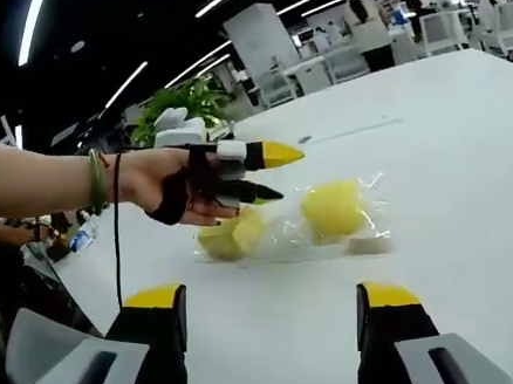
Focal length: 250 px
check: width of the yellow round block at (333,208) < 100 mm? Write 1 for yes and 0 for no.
1
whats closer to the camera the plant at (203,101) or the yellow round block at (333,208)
the yellow round block
